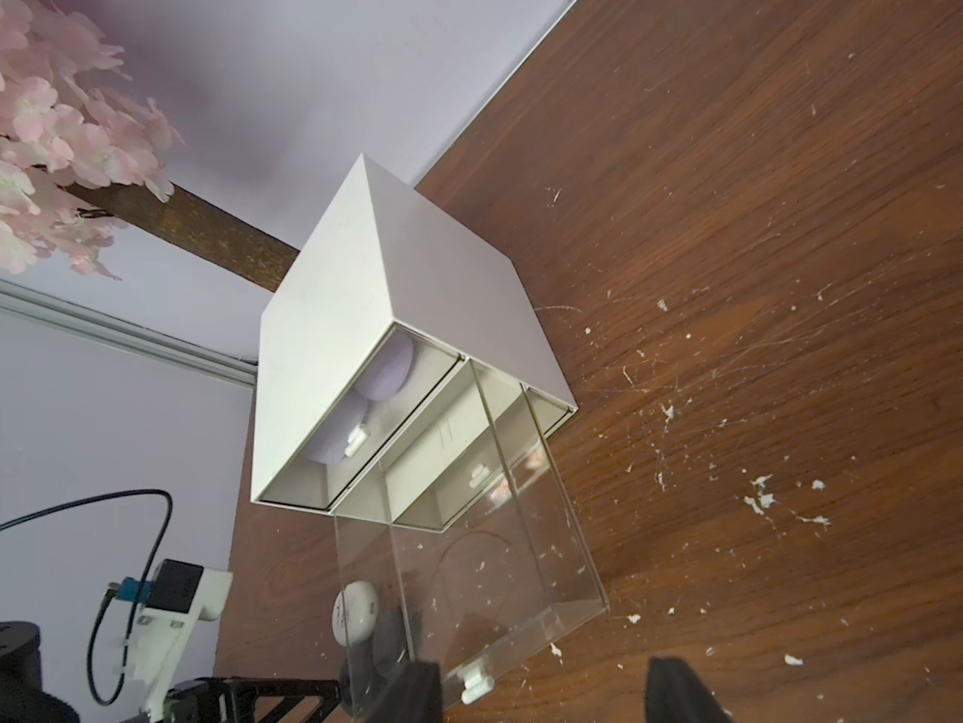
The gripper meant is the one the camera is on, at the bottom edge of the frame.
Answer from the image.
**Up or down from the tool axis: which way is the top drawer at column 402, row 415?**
down

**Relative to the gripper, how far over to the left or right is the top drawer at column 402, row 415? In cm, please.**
left: 7.4 centimetres

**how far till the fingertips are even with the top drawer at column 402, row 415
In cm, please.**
about 20.2 centimetres

